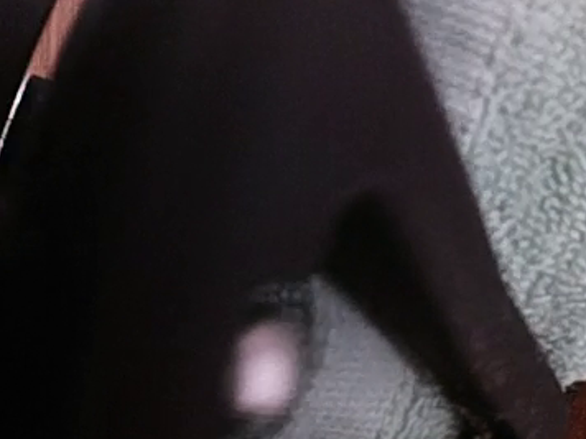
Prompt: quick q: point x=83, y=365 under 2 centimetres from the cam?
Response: No.

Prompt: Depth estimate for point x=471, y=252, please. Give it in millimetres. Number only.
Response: 52

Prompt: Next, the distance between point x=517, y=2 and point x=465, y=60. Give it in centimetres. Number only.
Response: 1.0

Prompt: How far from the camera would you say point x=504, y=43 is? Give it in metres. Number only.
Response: 0.055

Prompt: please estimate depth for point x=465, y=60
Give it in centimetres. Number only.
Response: 5.5

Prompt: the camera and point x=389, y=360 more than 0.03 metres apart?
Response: Yes.

